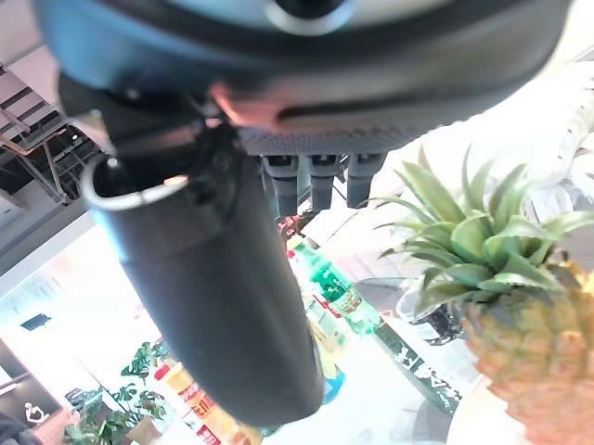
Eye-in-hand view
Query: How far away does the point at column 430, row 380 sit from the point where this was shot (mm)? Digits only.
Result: 313
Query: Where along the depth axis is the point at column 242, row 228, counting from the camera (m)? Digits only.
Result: 0.064
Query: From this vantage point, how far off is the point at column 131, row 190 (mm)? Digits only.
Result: 58
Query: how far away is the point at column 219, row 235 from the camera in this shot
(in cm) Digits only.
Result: 6.1
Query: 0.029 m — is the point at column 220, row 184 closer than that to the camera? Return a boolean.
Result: false
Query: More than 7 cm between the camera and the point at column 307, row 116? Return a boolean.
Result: false
